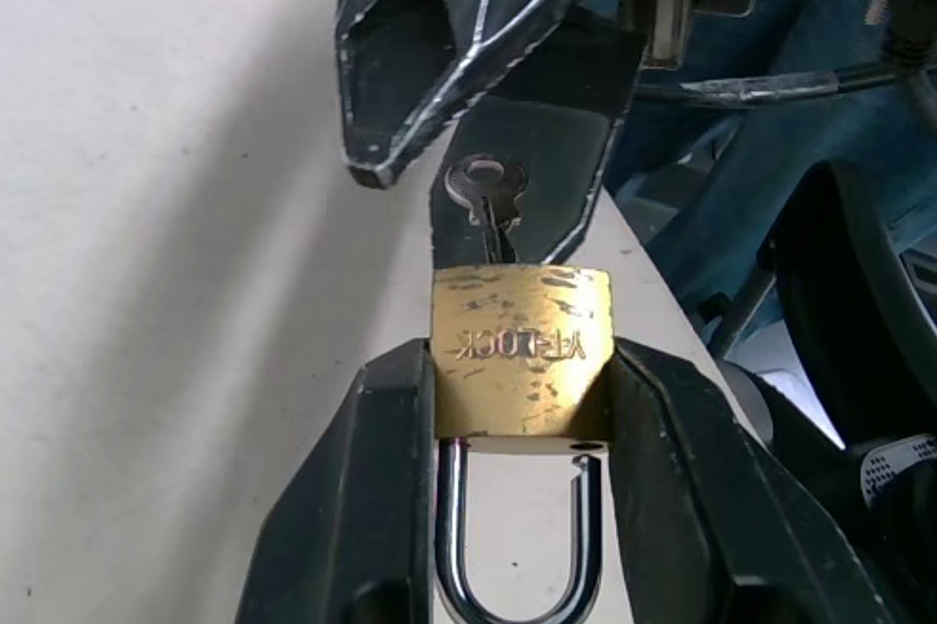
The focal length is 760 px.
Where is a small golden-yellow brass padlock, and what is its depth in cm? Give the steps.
Location: (521, 332)
Edges: (434, 358), (609, 358)
Span in pixels = 609 − 434 = 175 px
Physical span ≈ 2.2 cm
Depth = focal length × physical span ÷ span in pixels = 760 × 2.2 ÷ 175 = 9.6 cm
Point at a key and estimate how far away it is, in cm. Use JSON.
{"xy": [483, 182], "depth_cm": 11.6}
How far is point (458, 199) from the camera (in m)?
0.117
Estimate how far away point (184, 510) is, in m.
0.160
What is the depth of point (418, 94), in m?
0.081
